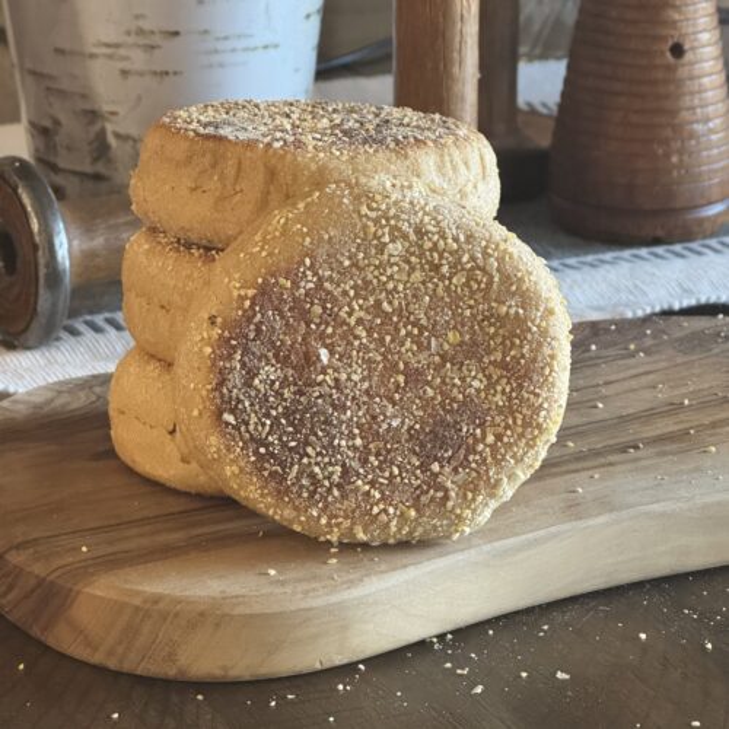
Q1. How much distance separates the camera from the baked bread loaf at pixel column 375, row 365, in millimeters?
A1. ~470 mm

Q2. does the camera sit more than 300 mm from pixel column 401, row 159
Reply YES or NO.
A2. YES

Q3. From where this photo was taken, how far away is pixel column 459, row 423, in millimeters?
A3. ~474 mm

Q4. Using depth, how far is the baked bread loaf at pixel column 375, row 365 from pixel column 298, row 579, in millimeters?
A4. ~54 mm

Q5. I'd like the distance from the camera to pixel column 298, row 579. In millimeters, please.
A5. ~463 mm

